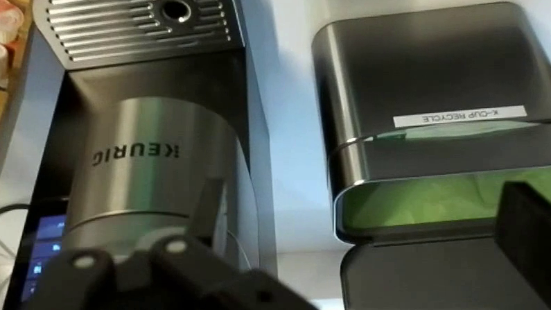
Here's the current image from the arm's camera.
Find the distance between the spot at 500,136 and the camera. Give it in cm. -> 37.6 cm
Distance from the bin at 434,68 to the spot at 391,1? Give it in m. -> 0.083 m
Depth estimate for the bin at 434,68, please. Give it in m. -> 0.410 m
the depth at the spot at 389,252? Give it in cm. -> 51.9 cm
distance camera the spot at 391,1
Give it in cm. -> 45.2 cm
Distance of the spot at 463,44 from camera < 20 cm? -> no
